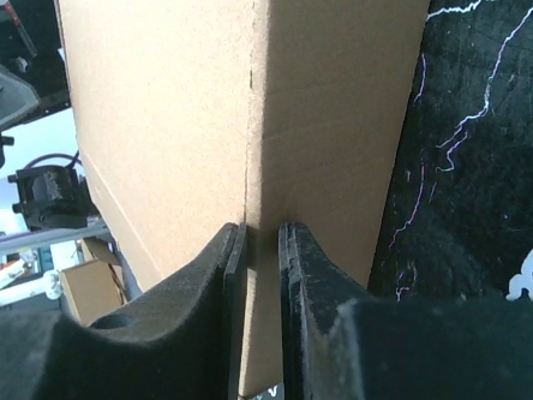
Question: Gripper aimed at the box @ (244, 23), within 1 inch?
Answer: No.

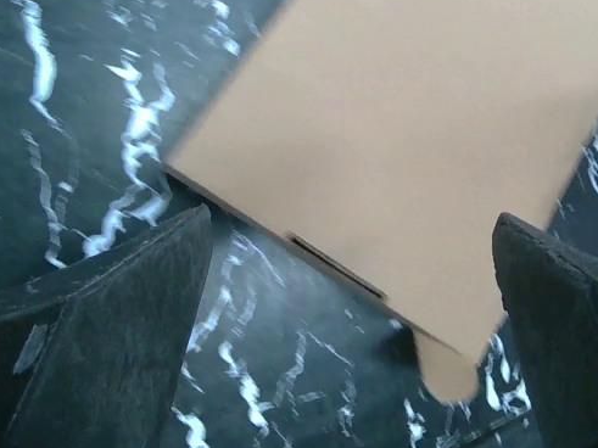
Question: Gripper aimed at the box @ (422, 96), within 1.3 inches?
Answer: No.

